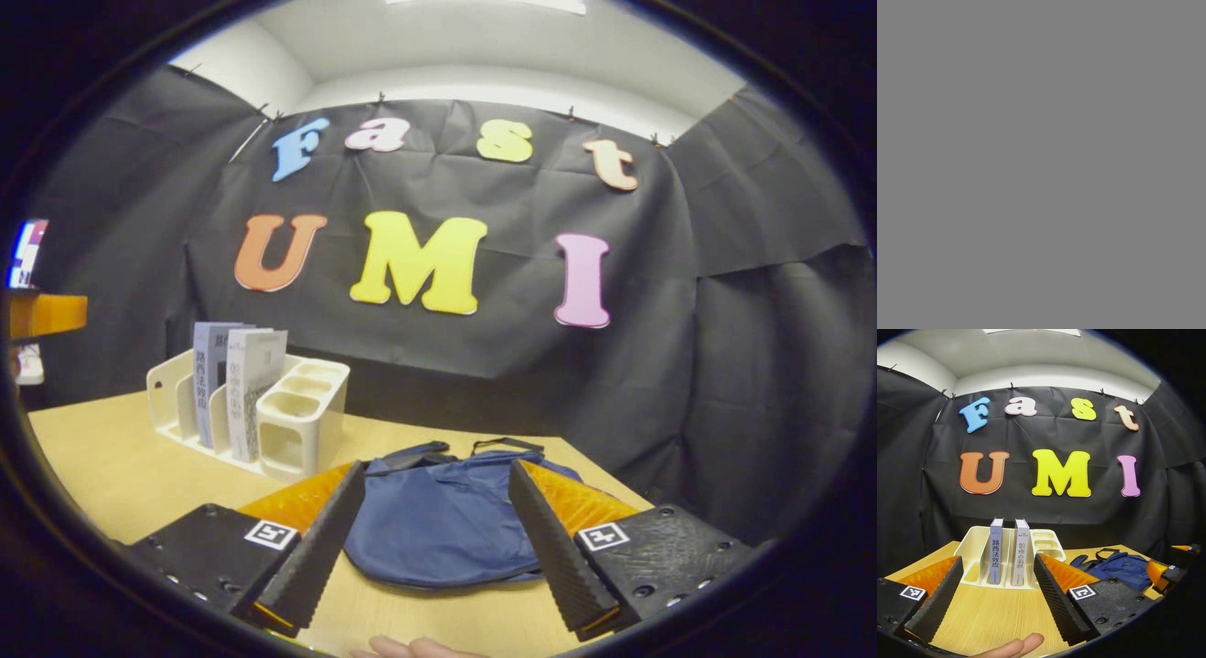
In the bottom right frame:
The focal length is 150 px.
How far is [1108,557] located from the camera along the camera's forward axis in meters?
0.49

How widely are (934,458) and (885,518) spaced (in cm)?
52.4

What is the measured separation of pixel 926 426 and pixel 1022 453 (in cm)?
70.8

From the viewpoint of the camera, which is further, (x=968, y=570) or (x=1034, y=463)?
(x=1034, y=463)

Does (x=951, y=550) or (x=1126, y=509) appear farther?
(x=1126, y=509)

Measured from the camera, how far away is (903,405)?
42.0 cm

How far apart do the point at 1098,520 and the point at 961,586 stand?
2.486 feet

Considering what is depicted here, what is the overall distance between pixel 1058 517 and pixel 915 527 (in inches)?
33.61

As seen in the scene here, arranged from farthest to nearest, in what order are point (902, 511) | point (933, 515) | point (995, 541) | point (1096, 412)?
point (1096, 412), point (933, 515), point (902, 511), point (995, 541)

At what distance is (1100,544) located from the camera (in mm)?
804

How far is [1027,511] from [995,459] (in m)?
0.38

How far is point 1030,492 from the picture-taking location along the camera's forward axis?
2.595 feet

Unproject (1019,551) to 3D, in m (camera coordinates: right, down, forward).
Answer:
(-0.053, 0.185, 0.374)

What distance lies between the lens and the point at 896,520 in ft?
1.56

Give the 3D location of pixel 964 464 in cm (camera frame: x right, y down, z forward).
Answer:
(-44.2, -20.0, 74.6)

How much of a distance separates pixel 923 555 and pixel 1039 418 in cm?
128.7

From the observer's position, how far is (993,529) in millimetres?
361

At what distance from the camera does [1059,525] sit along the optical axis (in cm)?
77.7

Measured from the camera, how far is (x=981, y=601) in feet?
0.85

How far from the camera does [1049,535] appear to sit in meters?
0.55

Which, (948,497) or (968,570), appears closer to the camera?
(968,570)

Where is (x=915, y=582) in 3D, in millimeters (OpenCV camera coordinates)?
(-81, 74, 53)

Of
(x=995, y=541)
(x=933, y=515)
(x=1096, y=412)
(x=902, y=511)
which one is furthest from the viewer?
(x=1096, y=412)
